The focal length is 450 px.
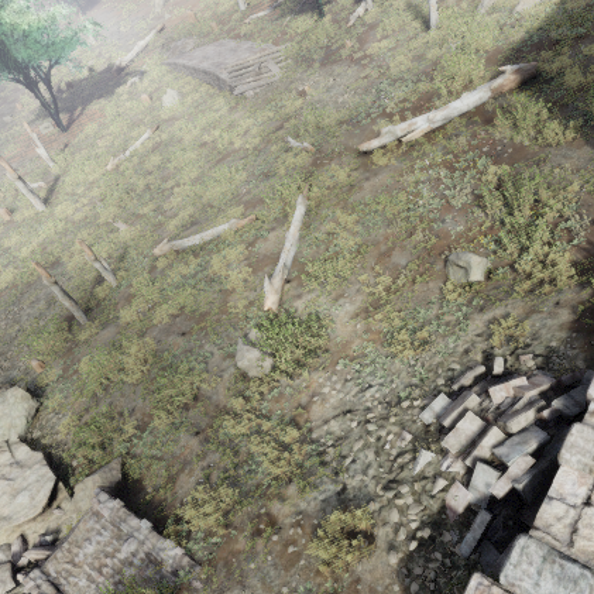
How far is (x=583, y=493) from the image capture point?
15.7 feet

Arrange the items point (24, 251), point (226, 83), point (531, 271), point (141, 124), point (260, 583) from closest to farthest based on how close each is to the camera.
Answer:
point (260, 583)
point (531, 271)
point (24, 251)
point (226, 83)
point (141, 124)

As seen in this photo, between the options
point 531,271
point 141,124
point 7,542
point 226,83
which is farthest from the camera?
point 141,124

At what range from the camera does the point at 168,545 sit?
804 centimetres

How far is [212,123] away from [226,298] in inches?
593

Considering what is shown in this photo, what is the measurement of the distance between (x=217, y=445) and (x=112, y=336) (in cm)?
632

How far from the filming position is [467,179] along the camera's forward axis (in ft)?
39.0

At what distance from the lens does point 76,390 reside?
13388 mm

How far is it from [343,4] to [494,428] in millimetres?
28503

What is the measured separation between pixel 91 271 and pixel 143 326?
619 cm

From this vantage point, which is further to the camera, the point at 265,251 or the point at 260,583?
the point at 265,251

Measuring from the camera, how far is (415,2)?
2327 centimetres

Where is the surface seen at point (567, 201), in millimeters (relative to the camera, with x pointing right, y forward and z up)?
(6271, 10015, 2191)

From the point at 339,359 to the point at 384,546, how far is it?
444 centimetres

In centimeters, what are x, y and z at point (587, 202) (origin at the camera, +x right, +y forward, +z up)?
(662, 980, 213)

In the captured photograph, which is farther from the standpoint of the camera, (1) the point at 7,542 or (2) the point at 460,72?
(2) the point at 460,72

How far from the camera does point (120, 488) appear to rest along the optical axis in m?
10.1

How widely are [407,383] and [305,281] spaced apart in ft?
14.9

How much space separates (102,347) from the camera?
14228mm

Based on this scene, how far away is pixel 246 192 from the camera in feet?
56.1

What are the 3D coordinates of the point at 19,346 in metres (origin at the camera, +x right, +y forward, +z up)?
(-9.47, 16.88, -1.85)

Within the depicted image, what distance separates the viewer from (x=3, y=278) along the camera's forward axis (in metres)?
22.0

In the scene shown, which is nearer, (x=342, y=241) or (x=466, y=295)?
(x=466, y=295)
